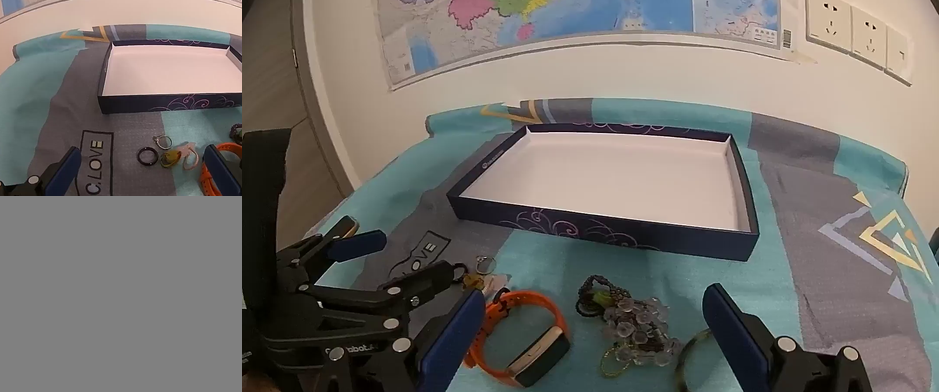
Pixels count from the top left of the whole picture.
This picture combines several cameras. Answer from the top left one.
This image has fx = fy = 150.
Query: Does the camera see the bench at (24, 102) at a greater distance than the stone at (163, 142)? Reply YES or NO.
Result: YES.
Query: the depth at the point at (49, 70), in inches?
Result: I'd say 12.6 inches.
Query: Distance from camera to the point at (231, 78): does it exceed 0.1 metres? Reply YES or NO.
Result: YES.
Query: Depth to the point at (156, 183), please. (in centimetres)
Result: Its depth is about 13.3 centimetres.
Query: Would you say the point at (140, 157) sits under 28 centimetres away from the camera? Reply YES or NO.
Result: YES.
